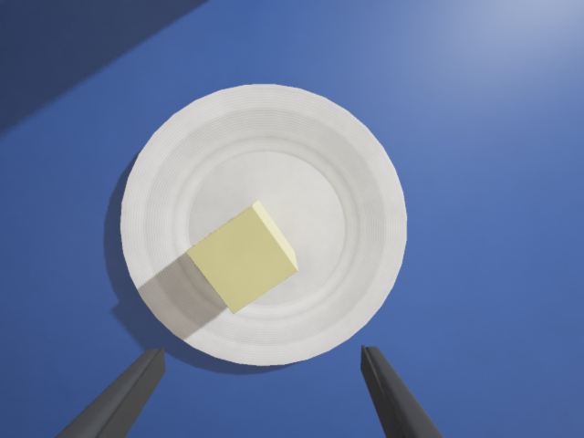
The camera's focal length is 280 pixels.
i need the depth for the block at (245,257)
200 mm
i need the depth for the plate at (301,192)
252 mm
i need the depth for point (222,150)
241 mm
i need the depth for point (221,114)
231 mm
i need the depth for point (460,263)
271 mm
